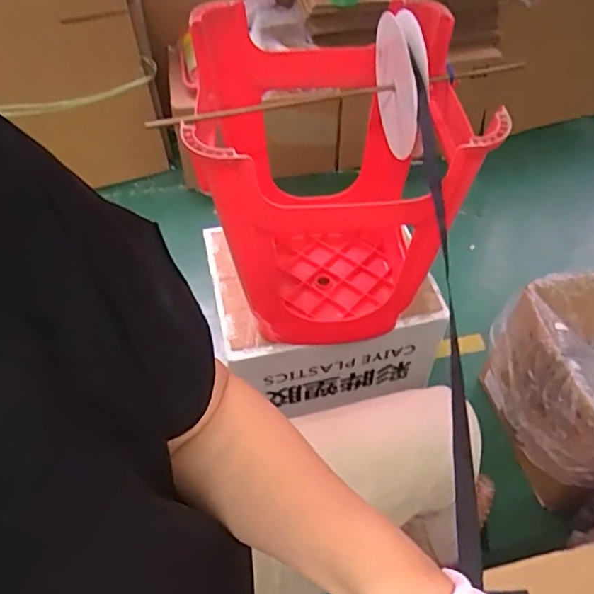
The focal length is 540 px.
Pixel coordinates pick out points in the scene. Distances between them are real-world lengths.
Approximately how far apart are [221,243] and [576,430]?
2.397ft

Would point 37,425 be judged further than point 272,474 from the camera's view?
No

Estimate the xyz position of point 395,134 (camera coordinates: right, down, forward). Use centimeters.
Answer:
(14.9, -24.5, 81.2)

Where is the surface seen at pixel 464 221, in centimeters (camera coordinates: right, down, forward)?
(48.8, -21.9, 156.1)

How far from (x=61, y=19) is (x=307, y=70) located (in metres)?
0.878

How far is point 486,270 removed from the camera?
150.8cm

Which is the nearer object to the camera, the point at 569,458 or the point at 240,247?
the point at 240,247

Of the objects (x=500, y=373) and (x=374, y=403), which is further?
(x=500, y=373)

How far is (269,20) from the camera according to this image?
58.84 inches

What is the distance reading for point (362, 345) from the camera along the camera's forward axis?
39.27 inches

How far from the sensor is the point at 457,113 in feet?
2.651

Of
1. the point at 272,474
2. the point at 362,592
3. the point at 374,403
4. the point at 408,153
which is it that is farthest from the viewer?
the point at 408,153

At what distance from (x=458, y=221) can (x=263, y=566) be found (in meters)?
1.294

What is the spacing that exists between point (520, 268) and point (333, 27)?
2.665 feet

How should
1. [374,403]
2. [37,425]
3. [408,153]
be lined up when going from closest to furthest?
[37,425] → [374,403] → [408,153]

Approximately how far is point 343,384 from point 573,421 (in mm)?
419

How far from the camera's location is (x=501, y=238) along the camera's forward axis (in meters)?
1.522

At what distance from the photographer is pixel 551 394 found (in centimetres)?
92.0

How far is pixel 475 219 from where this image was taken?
5.088ft

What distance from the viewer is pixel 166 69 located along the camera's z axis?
61.74 inches

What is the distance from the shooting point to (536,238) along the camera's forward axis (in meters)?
1.525

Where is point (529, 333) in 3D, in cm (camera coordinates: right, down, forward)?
(42.3, 6.7, 96.5)

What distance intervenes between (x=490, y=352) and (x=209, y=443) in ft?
3.043
